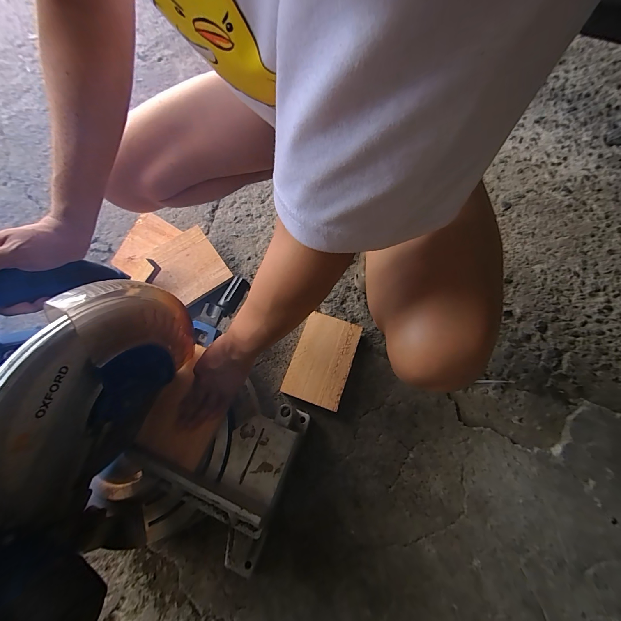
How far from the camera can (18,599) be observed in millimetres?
254

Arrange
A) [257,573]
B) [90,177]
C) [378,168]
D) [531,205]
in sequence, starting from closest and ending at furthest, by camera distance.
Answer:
[378,168]
[90,177]
[257,573]
[531,205]

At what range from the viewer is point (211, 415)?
461 millimetres

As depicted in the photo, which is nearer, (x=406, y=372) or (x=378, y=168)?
(x=378, y=168)

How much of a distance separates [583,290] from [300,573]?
30.21 inches

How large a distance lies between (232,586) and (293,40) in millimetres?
663

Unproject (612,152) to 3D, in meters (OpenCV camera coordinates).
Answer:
(0.776, -0.405, 0.757)

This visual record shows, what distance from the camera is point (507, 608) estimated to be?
0.449m

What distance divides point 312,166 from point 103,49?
33.4cm

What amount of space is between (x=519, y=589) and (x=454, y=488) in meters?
0.155

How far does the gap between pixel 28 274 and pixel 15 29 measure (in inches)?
59.77

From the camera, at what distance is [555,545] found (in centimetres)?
47.3

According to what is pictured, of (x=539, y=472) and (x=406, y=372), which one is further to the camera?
(x=539, y=472)

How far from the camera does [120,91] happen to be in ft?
1.106

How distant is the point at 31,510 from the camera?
0.990 feet

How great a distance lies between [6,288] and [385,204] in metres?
0.400

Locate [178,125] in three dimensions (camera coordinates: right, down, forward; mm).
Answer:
(-191, -268, 427)

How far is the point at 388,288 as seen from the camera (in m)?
0.283

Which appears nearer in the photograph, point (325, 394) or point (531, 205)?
point (325, 394)

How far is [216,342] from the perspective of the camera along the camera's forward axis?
1.365 feet

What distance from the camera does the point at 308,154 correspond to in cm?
14.8

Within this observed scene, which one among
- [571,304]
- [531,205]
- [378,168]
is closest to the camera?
[378,168]

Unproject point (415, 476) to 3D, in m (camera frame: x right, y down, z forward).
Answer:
(0.184, 0.291, 0.516)
